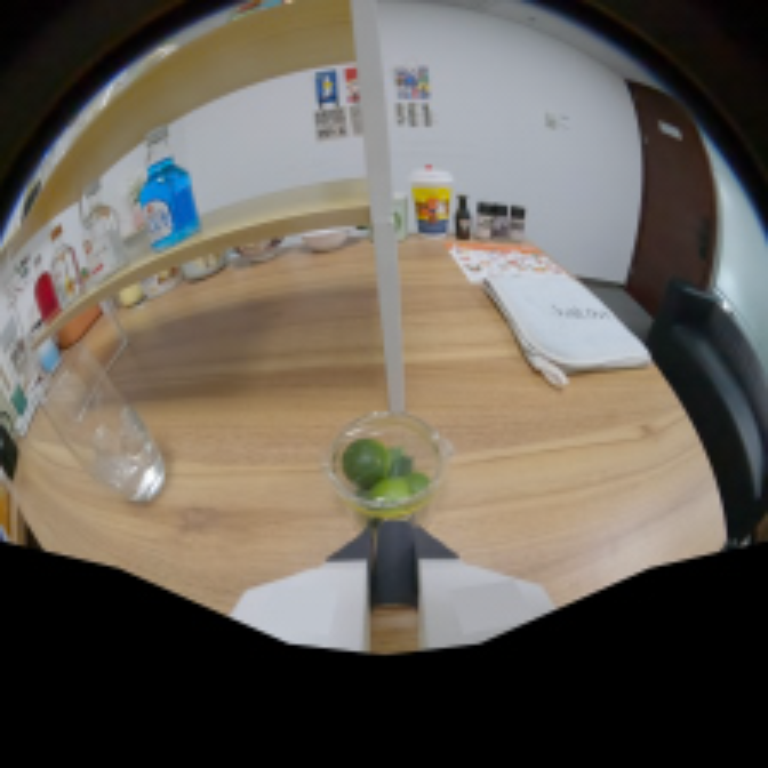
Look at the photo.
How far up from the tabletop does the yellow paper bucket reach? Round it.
About 14 cm
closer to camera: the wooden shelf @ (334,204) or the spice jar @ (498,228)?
The wooden shelf
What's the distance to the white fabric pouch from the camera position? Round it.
About 29 cm
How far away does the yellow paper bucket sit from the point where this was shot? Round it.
About 46 cm
